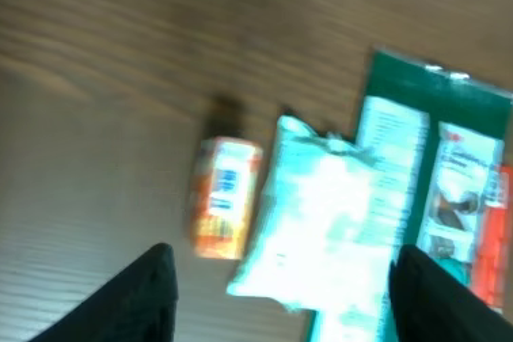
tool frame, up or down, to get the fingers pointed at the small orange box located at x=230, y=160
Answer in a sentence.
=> To aim directly at the small orange box located at x=230, y=160, the end effector must shift, in its own frame, down.
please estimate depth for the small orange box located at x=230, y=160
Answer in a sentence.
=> Relative to the camera, the small orange box located at x=230, y=160 sits at a depth of 27.8 cm.
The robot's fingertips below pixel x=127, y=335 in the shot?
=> No.
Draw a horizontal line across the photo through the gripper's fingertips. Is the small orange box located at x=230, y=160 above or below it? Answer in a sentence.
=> In the photo, the small orange box located at x=230, y=160 is above the gripper's fingertips.
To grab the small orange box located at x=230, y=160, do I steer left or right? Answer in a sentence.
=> To center on the small orange box located at x=230, y=160, the arm must translate left.
